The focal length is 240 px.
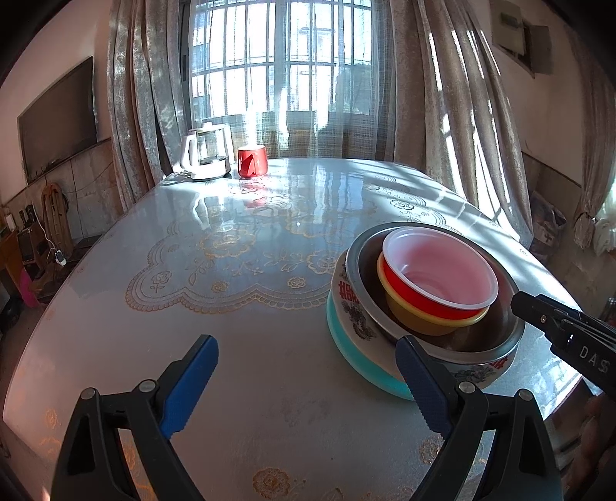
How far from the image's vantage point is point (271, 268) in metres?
0.306

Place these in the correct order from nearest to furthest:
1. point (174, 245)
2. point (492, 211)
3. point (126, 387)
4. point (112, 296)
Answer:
point (126, 387) → point (112, 296) → point (174, 245) → point (492, 211)

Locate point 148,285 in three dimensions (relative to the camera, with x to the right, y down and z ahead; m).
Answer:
(-0.218, 0.023, 0.273)

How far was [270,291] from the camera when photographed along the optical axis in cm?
27.1

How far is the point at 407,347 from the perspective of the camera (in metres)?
0.096

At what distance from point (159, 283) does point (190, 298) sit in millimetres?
66

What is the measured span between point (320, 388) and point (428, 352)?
3.83 inches

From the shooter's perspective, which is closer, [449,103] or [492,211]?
[449,103]

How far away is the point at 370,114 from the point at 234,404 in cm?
126.5

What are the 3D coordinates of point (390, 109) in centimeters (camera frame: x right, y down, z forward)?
(40.9, -77.7, 90.9)

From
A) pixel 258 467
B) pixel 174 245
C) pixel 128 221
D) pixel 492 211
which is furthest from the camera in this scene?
pixel 492 211

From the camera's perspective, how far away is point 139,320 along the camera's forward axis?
22.5 centimetres

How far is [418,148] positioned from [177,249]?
1.095 m

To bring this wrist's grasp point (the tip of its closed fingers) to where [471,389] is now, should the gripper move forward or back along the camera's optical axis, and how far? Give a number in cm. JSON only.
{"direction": "back", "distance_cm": 7.1}

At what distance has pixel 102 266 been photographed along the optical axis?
307 millimetres

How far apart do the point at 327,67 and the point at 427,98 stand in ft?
1.607

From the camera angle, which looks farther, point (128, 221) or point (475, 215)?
point (475, 215)

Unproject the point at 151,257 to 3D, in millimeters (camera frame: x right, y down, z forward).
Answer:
(-253, -19, 326)

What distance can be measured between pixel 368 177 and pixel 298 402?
2.098ft

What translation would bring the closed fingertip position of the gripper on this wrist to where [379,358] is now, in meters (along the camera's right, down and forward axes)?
(0.050, 0.026, 0.018)

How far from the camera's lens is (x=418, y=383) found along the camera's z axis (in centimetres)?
8.1

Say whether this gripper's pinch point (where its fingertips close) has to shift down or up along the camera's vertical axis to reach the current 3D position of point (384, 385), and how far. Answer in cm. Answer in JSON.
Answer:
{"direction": "down", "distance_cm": 5.6}

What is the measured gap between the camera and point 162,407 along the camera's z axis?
0.055 meters

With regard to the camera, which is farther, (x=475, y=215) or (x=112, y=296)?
(x=475, y=215)

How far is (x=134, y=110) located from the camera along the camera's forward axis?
0.714 meters

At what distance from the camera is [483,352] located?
0.383 feet

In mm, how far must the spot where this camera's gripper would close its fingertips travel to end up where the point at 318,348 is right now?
90
